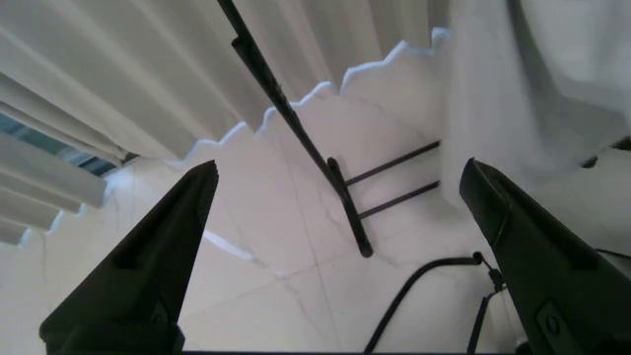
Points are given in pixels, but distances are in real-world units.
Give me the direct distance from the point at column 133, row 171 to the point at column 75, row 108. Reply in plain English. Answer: My estimate is 0.46 metres.
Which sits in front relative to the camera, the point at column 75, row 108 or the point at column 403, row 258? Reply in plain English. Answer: The point at column 403, row 258 is the nearer one.
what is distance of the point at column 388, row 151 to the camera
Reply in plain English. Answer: Approximately 1.25 metres.
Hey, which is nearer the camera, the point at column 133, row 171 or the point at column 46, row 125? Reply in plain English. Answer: Pretty sure it's the point at column 46, row 125.
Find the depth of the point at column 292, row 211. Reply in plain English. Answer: It's about 1.26 metres away.
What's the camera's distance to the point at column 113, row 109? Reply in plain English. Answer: It's 1.26 metres away.
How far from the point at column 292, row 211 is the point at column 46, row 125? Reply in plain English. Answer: Estimated: 1.06 metres.
